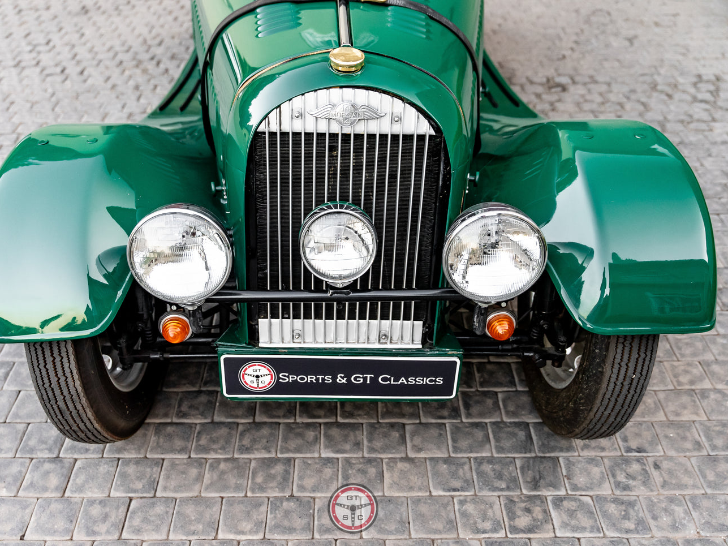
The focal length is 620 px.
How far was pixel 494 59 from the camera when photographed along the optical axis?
230 inches

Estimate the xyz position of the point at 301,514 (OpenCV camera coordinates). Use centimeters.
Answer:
(-25, 95, 244)

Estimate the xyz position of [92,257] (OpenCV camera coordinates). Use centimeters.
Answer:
(-93, -5, 211)

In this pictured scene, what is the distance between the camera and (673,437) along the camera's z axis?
9.19 ft

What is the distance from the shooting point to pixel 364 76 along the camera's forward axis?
2084 mm

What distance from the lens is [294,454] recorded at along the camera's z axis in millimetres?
2653

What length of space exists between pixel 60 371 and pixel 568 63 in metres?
5.25

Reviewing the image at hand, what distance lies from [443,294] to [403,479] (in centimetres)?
89

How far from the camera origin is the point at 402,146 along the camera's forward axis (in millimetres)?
2151

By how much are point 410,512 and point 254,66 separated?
1.83 m

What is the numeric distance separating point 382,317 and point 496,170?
33.1 inches

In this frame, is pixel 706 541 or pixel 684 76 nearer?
pixel 706 541

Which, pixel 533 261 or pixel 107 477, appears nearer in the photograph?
pixel 533 261

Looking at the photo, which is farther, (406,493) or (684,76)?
(684,76)

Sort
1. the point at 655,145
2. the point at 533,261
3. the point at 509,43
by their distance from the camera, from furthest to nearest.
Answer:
1. the point at 509,43
2. the point at 655,145
3. the point at 533,261

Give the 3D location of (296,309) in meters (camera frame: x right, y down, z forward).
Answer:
(-0.27, 0.14, 2.41)

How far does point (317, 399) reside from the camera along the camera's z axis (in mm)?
2435

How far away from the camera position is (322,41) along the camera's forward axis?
2.29 metres

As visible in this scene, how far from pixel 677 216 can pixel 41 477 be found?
267 cm

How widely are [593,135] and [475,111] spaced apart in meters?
0.52

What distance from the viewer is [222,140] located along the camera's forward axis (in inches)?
99.0

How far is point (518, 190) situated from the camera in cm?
245

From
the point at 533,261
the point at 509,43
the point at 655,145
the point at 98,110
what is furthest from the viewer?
the point at 509,43
